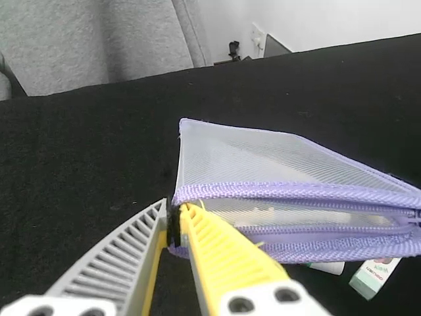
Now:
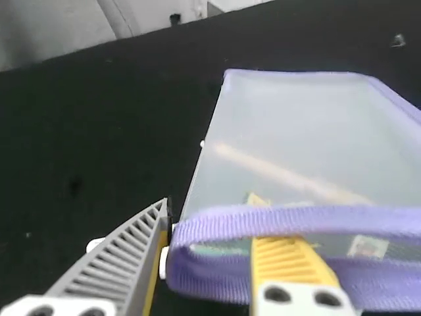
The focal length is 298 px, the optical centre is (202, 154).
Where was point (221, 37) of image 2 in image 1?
[289, 75]
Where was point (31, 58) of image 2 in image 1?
[124, 74]
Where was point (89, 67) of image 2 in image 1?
[180, 89]
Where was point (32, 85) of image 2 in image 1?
[138, 98]
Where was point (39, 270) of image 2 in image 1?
hidden
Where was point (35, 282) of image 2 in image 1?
hidden
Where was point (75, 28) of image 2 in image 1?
[163, 54]
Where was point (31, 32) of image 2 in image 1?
[129, 53]
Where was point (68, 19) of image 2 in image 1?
[159, 46]
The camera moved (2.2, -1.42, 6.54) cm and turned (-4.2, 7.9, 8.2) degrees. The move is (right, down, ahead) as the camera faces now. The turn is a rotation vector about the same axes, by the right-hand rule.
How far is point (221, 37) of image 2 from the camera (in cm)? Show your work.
Match in image 1: (289, 75)
Lens distortion: small
With the camera's turn undone = (289, 75) rotated by (4.2, -7.9, -8.2) degrees = (234, 45)
Disparity in x = 234 − 221 = 13 px
Pixels from centre = 234 − 202 = 32 px
Depth = (focal length × move right − pixels from centre × move ahead) ÷ disparity = (298 × 2.2 − 32 × 6.54) ÷ 13 = (655.6 − 209.28) ÷ 13 = 446.32 ÷ 13 = 34.3 cm
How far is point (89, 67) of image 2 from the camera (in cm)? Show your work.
Match in image 1: (180, 89)
Lens distortion: small
With the camera's turn undone = (180, 89) rotated by (4.2, -7.9, -8.2) degrees = (126, 71)
Disparity in x = 126 − 89 = 37 px
Pixels from centre = 126 − 202 = -76 px
Depth = (focal length × move right − pixels from centre × move ahead) ÷ disparity = (298 × 2.2 − (-76) × 6.54) ÷ 37 = (655.6 − (-497.04)) ÷ 37 = 1152.64 ÷ 37 = 31.2 cm
